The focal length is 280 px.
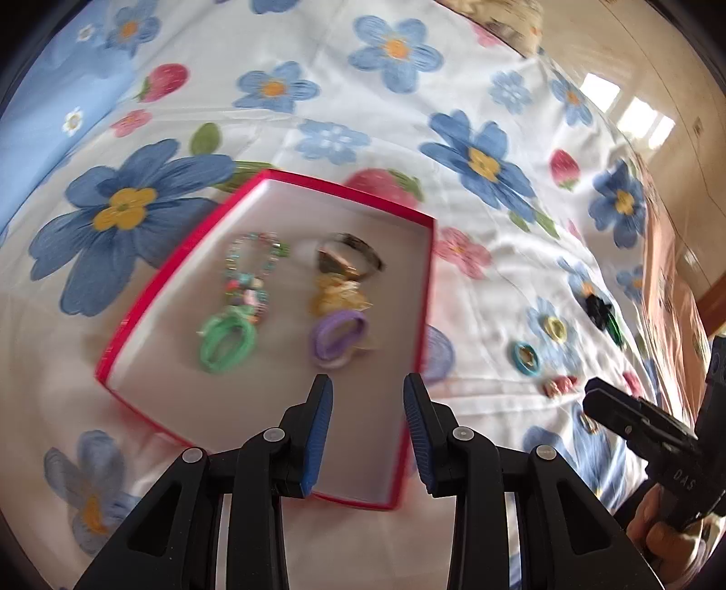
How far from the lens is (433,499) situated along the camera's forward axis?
0.153m

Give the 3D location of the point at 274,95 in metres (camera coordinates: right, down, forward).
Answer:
(-0.158, -0.364, 0.351)

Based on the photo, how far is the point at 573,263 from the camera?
0.446 metres

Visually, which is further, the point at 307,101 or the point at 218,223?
the point at 307,101

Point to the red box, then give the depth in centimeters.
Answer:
(419, 327), 22.0 centimeters

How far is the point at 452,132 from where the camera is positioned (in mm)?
465

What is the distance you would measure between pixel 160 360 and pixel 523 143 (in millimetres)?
747

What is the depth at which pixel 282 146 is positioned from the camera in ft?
1.127

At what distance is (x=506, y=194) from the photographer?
0.471 meters

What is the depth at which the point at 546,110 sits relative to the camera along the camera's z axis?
432 millimetres

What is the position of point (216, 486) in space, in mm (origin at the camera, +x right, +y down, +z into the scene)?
(-44, 51, 61)

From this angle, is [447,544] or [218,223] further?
[218,223]

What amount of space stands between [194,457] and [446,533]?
6.26 inches

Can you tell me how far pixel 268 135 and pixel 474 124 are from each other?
41.1cm

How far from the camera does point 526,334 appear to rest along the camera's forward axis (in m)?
0.282

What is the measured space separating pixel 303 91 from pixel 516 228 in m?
0.432

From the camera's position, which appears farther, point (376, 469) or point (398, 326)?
point (398, 326)

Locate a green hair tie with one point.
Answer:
(227,341)

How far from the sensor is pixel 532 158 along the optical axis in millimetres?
518
